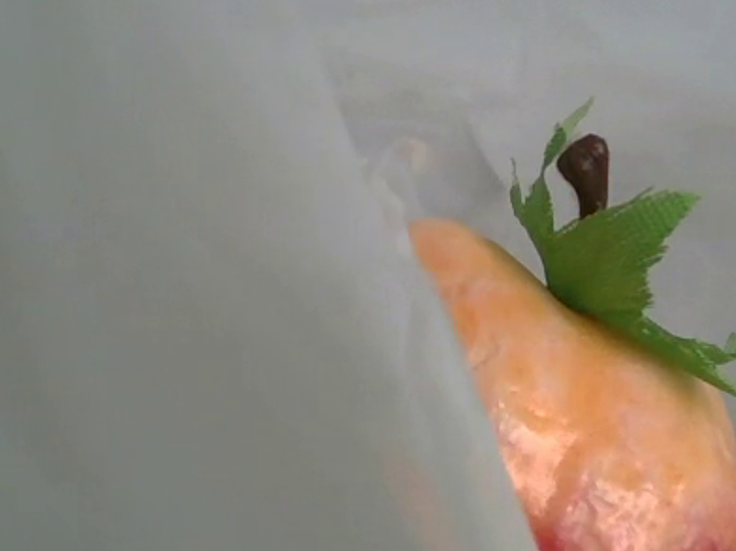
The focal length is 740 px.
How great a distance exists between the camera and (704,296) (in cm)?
29.6

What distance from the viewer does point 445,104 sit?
273mm

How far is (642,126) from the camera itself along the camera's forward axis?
297 mm

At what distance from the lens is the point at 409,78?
0.273 m

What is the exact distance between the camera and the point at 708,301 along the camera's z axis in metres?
0.295

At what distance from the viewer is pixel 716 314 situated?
0.293m
